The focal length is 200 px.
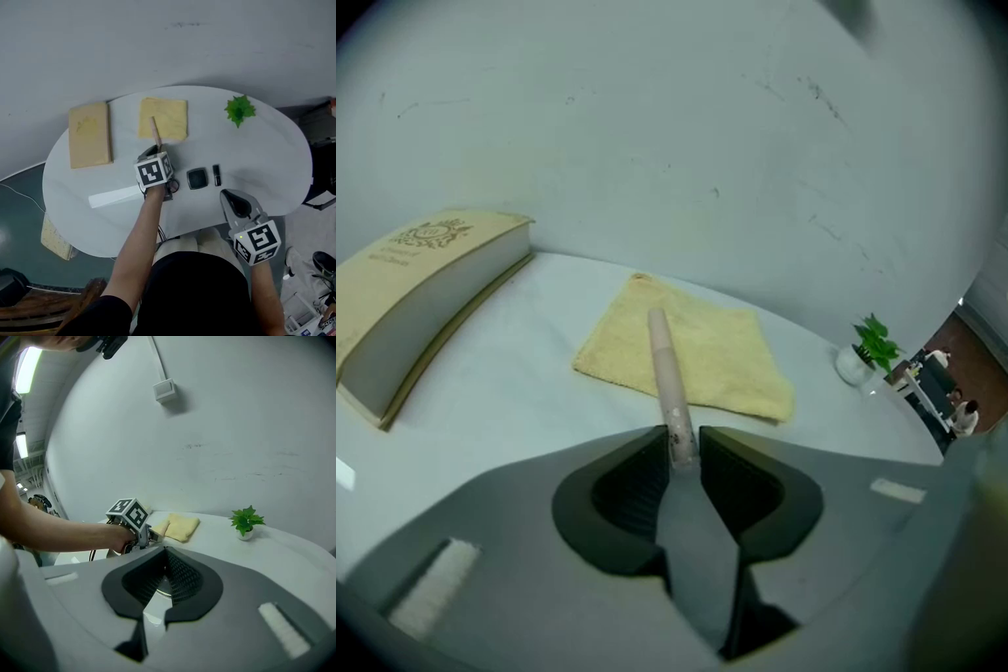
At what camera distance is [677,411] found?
124 mm

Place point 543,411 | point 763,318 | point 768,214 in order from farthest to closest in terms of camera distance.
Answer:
point 763,318, point 768,214, point 543,411

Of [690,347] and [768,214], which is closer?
[690,347]

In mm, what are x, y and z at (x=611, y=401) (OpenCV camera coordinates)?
(-39, 42, 122)

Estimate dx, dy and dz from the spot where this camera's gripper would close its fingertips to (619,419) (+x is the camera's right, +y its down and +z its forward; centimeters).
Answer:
(-4.9, 0.0, 0.5)

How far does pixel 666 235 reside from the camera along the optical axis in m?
0.233

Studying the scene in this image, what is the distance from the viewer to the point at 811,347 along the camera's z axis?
0.277 metres

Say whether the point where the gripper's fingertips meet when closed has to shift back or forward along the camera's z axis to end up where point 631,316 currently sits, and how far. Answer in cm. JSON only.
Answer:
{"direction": "forward", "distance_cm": 6.4}

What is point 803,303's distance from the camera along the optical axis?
0.342 meters

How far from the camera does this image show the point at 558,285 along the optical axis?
184 mm

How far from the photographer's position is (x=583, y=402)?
116 millimetres

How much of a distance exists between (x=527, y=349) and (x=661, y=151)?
0.229 m

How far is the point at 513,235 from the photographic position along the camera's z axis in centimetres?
15.6

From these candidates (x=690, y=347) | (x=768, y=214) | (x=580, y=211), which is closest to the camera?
(x=690, y=347)

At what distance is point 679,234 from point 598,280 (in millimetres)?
115

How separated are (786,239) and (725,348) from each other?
0.216 m

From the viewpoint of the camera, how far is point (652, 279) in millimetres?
230

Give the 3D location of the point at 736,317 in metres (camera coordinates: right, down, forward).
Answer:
(0.074, -0.022, 0.221)

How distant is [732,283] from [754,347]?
0.144 m

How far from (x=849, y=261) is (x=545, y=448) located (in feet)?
1.624

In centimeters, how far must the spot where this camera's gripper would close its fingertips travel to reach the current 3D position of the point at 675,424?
1.9

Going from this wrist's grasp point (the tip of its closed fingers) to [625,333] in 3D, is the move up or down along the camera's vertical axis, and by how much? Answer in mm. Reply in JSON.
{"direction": "up", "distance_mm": 53}

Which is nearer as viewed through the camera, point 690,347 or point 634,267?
point 690,347

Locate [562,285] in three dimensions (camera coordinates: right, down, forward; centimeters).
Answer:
(-11.2, -5.1, 18.7)

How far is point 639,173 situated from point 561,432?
245 mm

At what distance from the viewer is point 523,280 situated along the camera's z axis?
0.173 m

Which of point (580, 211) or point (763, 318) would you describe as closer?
point (580, 211)
